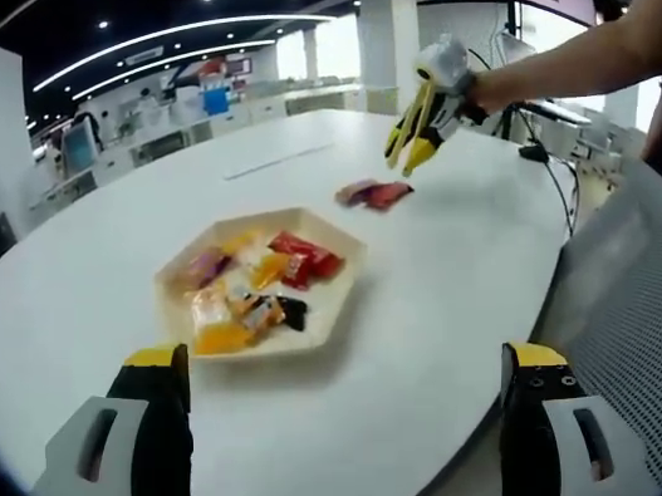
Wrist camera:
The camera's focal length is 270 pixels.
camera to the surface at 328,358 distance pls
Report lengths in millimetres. 192 mm
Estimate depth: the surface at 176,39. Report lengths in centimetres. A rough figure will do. 361 cm
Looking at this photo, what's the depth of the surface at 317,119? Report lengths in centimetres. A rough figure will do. 103 cm
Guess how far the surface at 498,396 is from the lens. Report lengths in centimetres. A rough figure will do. 14 cm
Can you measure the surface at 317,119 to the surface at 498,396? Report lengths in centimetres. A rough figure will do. 111 cm
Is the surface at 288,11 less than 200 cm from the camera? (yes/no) No
